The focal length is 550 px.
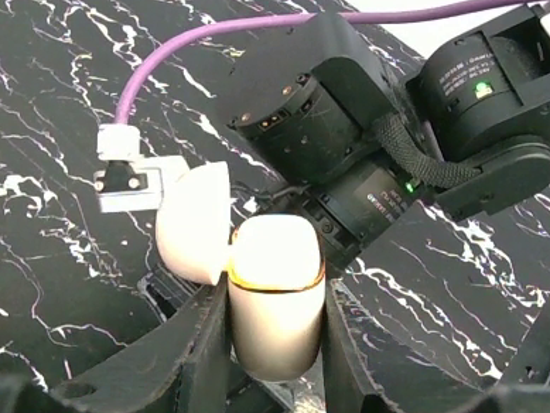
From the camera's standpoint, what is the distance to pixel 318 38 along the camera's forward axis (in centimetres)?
23.5

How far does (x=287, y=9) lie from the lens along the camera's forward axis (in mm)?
759

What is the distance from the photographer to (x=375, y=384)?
3.04 inches

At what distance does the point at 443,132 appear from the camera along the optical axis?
0.264m

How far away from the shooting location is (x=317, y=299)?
12.1cm

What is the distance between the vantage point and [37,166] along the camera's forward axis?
45.9 cm

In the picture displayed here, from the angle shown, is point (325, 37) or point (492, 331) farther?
point (492, 331)

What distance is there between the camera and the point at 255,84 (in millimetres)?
250

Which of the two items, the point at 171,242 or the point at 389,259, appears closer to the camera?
the point at 171,242

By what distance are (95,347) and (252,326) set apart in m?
0.287

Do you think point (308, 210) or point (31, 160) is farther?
point (31, 160)

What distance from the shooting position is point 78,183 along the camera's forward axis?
0.460m

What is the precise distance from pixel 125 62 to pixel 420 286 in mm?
375

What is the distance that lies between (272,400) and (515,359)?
29.6 cm

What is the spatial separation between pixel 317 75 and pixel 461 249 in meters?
0.370

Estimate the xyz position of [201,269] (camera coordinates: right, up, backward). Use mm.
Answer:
(-16, -14, -120)

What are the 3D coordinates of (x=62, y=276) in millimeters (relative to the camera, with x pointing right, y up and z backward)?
(-154, -51, -401)

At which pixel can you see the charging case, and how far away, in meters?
(277, 259), 0.120 meters
